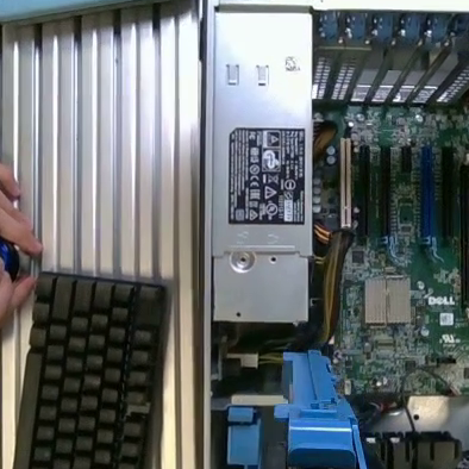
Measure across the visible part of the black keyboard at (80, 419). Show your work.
Real span ≈ 12.2 cm
Endpoints: (20, 411), (148, 429)
Span in the image = √((148 - 20)² + (429 - 411)²) = 129 px
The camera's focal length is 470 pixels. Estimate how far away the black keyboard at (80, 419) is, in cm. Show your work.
Distance from the camera = focal length × real span / span in the image = 470 × 12.2 / 129 = 44.4 cm
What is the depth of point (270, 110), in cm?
31.3
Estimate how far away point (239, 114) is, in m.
0.313
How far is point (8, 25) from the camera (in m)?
0.483
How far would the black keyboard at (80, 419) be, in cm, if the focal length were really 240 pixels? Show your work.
Distance from the camera = focal length × real span / span in the image = 240 × 12.2 / 129 = 22.7 cm
